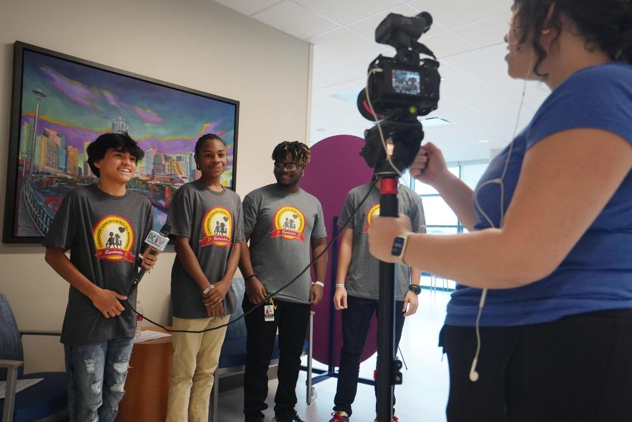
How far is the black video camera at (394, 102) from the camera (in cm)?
86.0
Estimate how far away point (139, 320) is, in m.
2.62
